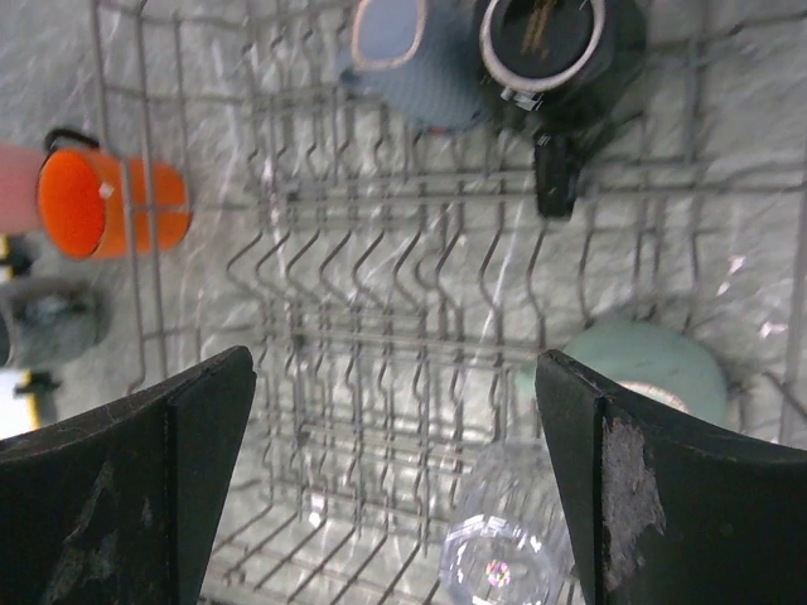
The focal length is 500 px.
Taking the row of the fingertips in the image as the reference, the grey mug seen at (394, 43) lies above it.
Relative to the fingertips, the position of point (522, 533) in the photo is lower.
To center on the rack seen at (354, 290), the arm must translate left.
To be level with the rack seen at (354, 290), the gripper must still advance 17.1 centimetres.
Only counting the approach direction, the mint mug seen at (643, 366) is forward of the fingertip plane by 5.2 centimetres.
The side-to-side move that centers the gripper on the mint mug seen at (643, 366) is 12.0 centimetres right.
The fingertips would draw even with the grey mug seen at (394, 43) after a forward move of 17.1 centimetres.
